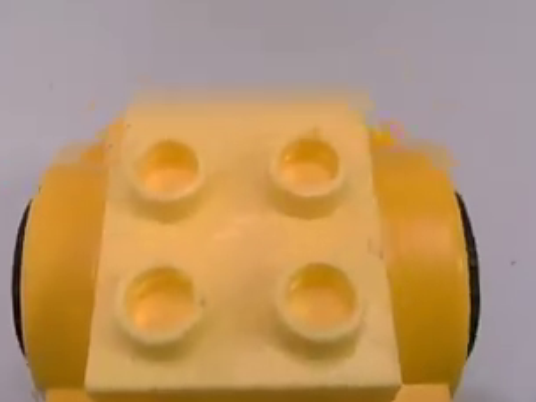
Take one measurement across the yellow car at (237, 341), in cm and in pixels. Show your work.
Actual size ≈ 5.6 cm
Edges: (20, 341), (471, 341)
Size in pixels = 471 - 20 = 451 px
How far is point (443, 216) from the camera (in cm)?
8.5
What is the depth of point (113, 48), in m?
0.147
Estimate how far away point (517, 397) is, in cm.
10.4
